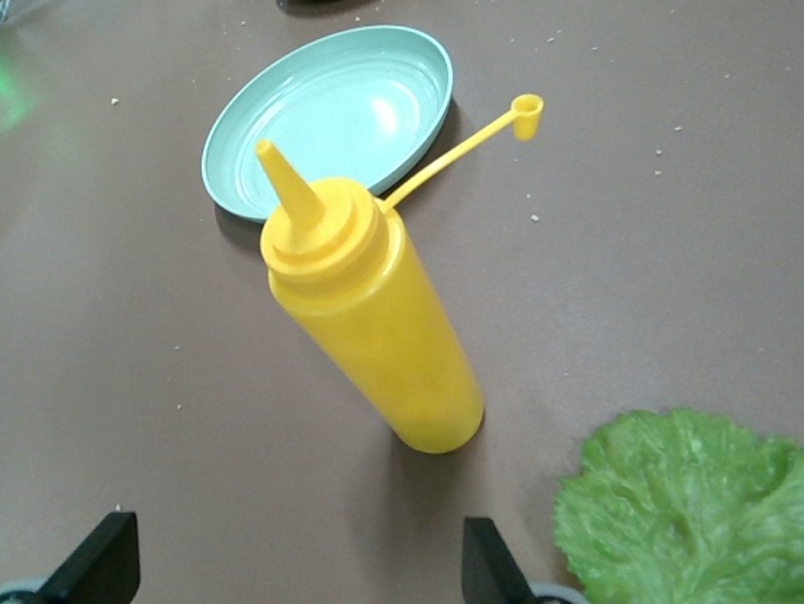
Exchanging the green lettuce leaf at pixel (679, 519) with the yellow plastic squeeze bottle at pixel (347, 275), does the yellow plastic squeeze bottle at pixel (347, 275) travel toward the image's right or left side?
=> right
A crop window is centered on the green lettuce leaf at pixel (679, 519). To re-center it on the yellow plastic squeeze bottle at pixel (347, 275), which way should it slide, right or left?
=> left
